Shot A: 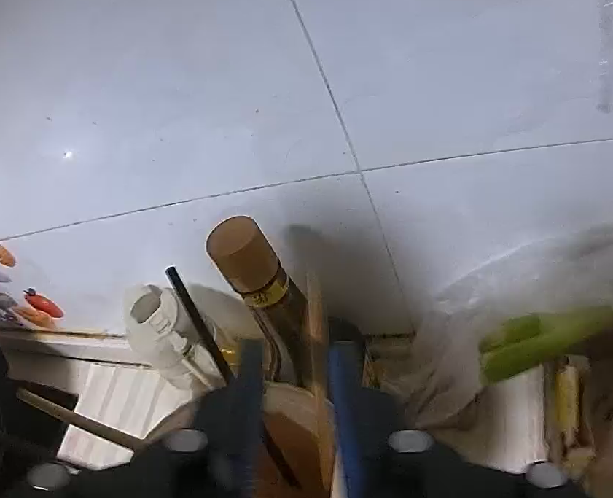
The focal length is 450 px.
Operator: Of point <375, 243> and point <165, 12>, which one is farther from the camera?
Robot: From the camera's viewpoint, the farther of point <165, 12> and point <375, 243> is point <375, 243>.
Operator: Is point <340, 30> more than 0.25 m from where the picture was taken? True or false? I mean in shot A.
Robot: False.
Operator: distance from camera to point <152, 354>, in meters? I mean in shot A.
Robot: Relative to the camera, point <152, 354> sits at a depth of 0.321 m.
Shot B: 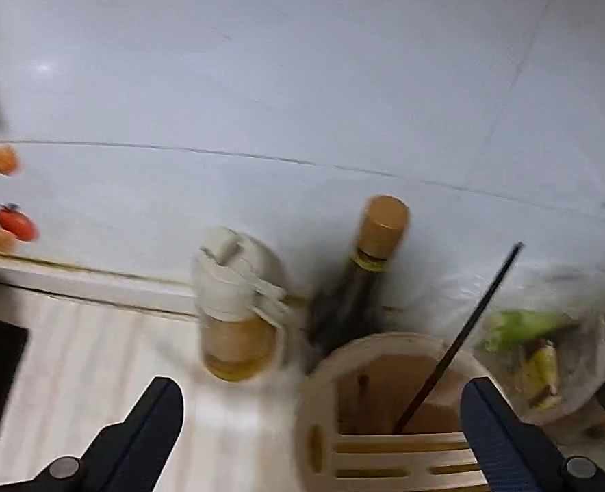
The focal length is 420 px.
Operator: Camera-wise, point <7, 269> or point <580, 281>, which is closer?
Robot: Point <7, 269> and point <580, 281> differ in depth, and the closer of them is point <580, 281>.
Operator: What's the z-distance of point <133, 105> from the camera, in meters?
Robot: Along the camera's viewing axis, point <133, 105> is 0.279 m out.
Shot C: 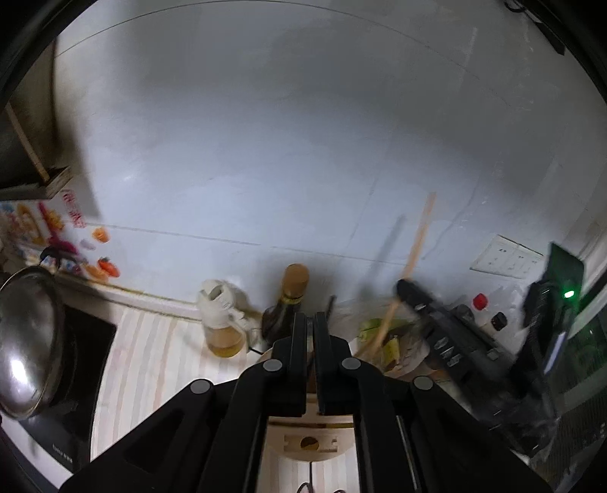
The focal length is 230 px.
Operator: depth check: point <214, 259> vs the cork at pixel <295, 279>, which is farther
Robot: Between point <214, 259> and the cork at pixel <295, 279>, the object deeper in the scene is point <214, 259>.
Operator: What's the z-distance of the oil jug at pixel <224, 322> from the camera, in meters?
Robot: Looking through the camera, the oil jug at pixel <224, 322> is about 0.320 m away.
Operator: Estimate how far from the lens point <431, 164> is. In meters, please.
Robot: Point <431, 164> lies at roughly 0.232 m from the camera.
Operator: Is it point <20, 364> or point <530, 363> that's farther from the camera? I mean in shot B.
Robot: Of the two, point <20, 364> and point <530, 363>, the farther is point <20, 364>.
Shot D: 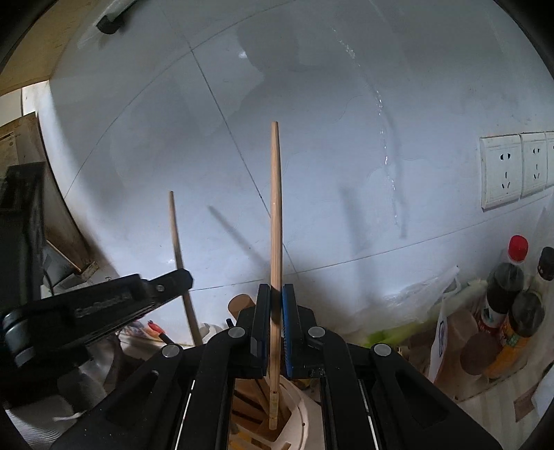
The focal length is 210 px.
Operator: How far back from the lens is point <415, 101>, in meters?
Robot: The depth of point <415, 101> is 0.143 m.
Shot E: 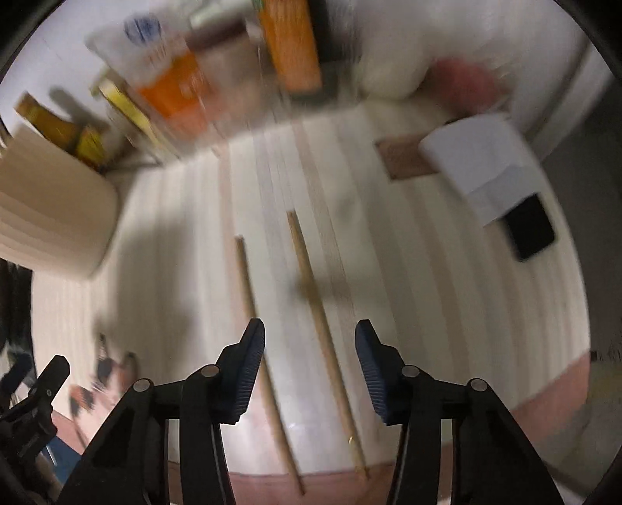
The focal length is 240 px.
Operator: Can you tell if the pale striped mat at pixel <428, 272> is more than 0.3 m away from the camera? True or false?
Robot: False.
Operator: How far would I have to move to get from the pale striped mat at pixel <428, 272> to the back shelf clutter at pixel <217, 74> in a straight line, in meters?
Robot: As the crow flies, the pale striped mat at pixel <428, 272> to the back shelf clutter at pixel <217, 74> is 0.232 m.
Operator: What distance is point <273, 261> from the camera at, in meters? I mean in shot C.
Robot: The z-distance from the camera to point <273, 261> is 0.343 m.
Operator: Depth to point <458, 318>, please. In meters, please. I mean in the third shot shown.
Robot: The camera sees point <458, 318> at a depth of 0.181 m.
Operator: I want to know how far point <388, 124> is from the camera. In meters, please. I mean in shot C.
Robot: The range from the camera to point <388, 124> is 0.201 m.
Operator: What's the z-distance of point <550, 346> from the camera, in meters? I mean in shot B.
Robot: The z-distance from the camera to point <550, 346> is 0.331 m.
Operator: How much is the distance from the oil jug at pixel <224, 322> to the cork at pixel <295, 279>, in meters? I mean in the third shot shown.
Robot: From the oil jug at pixel <224, 322> to the cork at pixel <295, 279> it is 0.131 m.
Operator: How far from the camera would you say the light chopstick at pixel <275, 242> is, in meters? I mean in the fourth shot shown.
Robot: The light chopstick at pixel <275, 242> is at a depth of 0.119 m.
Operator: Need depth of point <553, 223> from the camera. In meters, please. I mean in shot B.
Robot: From where the picture was taken, point <553, 223> is about 0.344 m away.
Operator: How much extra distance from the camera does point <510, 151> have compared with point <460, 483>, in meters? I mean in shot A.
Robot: How much farther point <510, 151> is than point <460, 483> from the camera: 0.155 m.
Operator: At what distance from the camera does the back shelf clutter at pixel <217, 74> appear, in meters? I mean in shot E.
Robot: The distance between the camera and the back shelf clutter at pixel <217, 74> comes out to 0.148 m.
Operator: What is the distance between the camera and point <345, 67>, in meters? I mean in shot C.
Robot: Relative to the camera, point <345, 67> sits at a depth of 0.158 m.
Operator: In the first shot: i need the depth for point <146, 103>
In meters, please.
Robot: In camera coordinates, point <146, 103> has a depth of 0.243 m.
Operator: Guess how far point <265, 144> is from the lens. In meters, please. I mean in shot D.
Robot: The scene depth at point <265, 144> is 0.198 m.
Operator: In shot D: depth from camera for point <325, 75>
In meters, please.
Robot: Point <325, 75> lies at roughly 0.152 m from the camera.
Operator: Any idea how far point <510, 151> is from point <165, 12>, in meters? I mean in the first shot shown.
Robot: Measured point to point, point <510, 151> and point <165, 12> are 0.194 m apart.
